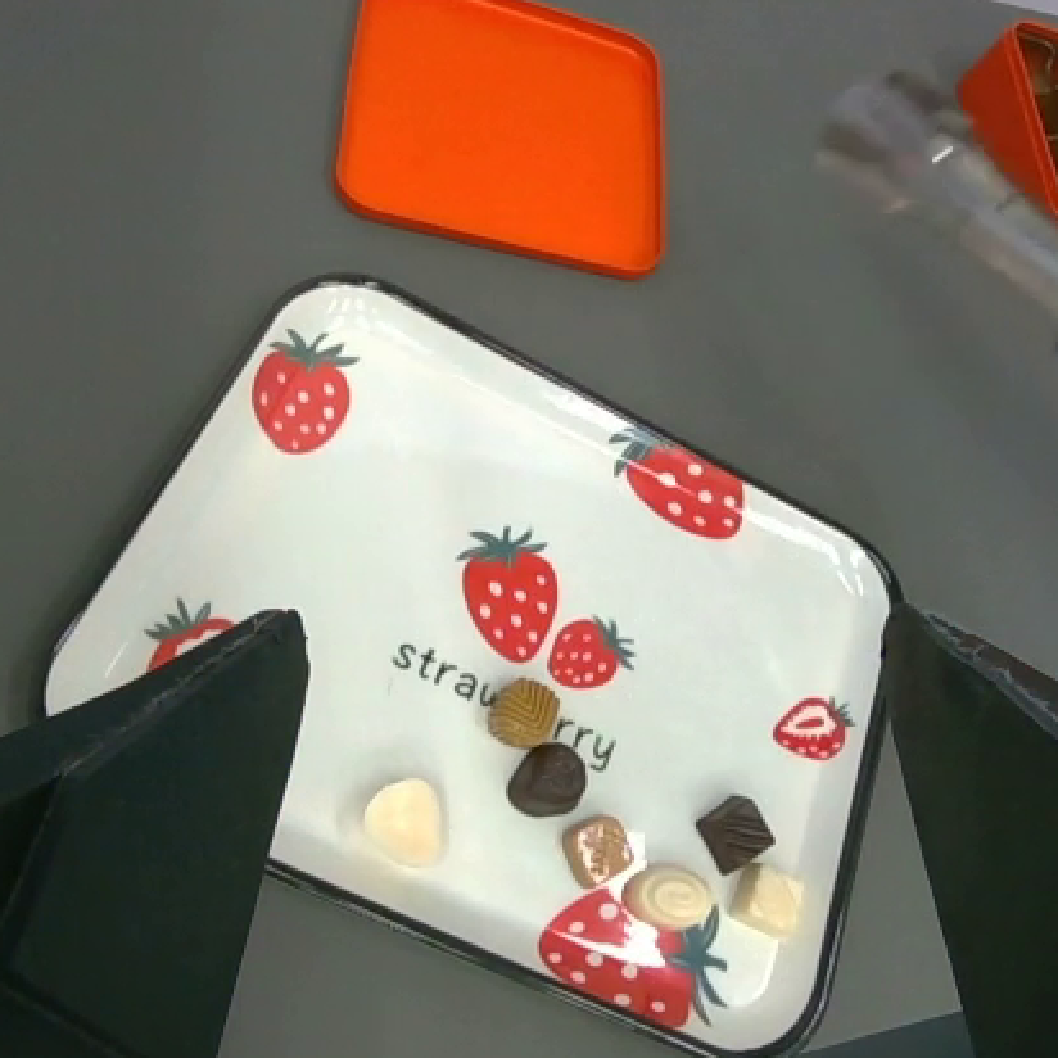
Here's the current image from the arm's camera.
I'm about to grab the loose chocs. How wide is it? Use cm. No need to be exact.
3 cm
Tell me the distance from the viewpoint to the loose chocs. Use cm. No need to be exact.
About 43 cm from the camera.
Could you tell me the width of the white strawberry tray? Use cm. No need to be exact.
35 cm
